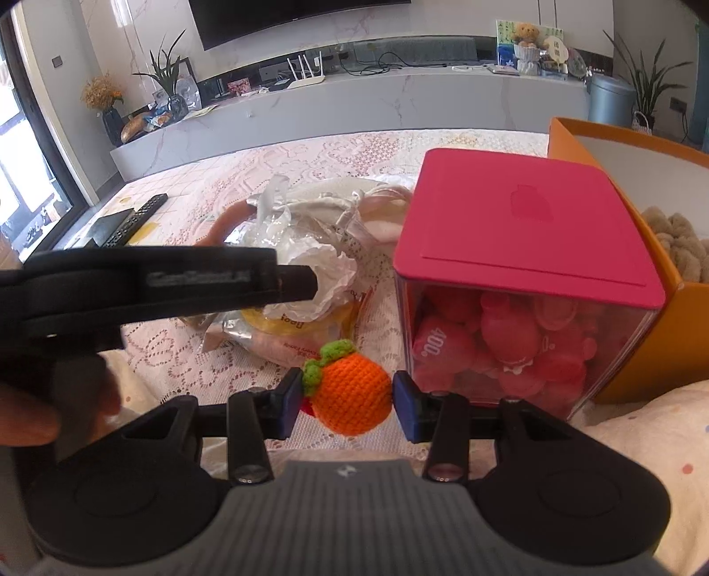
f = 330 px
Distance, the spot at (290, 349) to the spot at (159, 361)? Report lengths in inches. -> 5.5
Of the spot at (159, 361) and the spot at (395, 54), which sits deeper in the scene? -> spot at (395, 54)
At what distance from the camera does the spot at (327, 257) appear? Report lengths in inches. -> 7.1
